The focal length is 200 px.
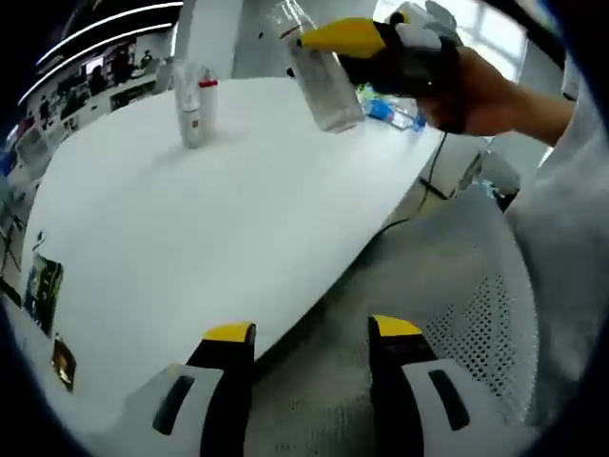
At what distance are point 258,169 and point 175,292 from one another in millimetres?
229

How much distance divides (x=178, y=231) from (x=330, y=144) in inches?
14.57

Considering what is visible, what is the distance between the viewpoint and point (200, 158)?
314mm

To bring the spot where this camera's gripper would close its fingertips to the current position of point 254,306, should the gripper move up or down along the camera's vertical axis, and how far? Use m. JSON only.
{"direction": "down", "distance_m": 0.023}

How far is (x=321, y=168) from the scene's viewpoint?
35.8cm

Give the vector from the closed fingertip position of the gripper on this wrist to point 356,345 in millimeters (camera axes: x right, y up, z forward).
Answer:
(49, -61, 42)

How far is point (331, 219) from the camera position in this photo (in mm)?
274

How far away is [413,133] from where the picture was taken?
2.507 feet

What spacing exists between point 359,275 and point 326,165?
224mm

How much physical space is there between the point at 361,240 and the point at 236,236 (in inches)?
6.20

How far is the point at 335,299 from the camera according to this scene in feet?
0.688

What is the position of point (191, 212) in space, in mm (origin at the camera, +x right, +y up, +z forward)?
(-152, 21, 233)

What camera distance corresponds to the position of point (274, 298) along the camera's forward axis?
18.7 cm

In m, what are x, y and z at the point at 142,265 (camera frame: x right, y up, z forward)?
(-0.189, -0.041, 0.169)

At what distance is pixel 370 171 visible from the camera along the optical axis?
0.391 m

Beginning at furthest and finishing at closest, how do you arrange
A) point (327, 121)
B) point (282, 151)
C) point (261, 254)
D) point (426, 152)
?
point (426, 152)
point (282, 151)
point (261, 254)
point (327, 121)

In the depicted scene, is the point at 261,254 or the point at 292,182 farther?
the point at 292,182

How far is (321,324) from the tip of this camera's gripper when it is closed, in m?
0.079

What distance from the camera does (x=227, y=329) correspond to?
8.8 centimetres

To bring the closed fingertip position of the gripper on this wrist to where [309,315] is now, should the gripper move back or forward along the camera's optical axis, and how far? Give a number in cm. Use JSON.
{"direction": "forward", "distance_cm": 6.7}

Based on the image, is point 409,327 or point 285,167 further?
point 285,167

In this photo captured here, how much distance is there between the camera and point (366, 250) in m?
0.264

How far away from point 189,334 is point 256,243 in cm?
12.5

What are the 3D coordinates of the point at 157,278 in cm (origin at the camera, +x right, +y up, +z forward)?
(-16.1, -5.3, 16.7)

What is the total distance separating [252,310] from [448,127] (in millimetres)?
263

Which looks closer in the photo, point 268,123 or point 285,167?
point 285,167

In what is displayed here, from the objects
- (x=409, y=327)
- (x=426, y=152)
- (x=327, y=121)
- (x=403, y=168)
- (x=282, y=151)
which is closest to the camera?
(x=409, y=327)
